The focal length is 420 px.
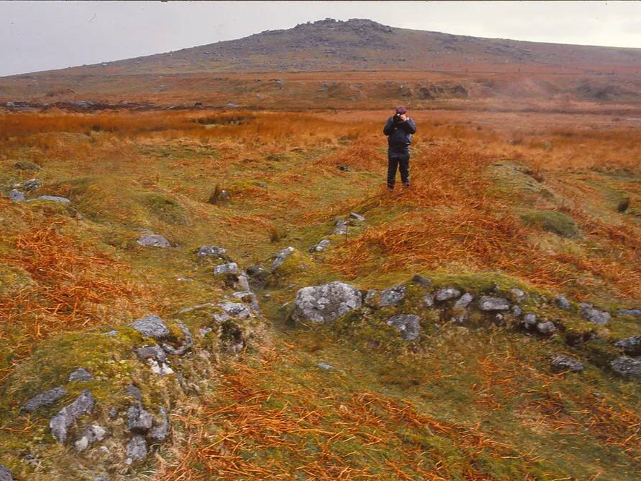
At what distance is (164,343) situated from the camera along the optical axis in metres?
3.82

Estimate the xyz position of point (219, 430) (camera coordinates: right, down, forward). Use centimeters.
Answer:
(-79, 149, 329)

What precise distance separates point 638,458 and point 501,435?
3.87ft

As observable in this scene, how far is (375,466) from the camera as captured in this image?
3285 mm

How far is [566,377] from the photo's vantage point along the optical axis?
4.69m

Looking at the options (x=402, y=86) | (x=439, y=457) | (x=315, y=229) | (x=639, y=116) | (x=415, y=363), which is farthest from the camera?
(x=402, y=86)

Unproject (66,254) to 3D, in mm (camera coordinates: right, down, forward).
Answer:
(-3245, 175, 5322)

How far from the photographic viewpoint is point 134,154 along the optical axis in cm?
1737

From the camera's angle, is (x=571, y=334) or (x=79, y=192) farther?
(x=79, y=192)

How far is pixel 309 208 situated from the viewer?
37.8 ft

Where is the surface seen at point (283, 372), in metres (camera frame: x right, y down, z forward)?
(-0.38, 1.35, 4.31)

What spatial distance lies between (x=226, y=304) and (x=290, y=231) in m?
4.81

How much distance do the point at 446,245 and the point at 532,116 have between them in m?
45.6

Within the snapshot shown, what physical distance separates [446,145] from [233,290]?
1803 cm

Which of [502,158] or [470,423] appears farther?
[502,158]

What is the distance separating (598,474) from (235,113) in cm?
3392

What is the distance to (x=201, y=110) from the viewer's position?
147 ft

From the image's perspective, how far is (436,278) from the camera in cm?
562

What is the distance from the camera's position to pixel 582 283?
6.24m

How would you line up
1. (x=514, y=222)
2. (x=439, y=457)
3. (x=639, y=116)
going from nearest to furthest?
(x=439, y=457), (x=514, y=222), (x=639, y=116)

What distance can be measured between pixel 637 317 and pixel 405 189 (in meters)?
5.19

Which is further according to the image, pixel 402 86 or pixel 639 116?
pixel 402 86

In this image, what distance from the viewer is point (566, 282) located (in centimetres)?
623
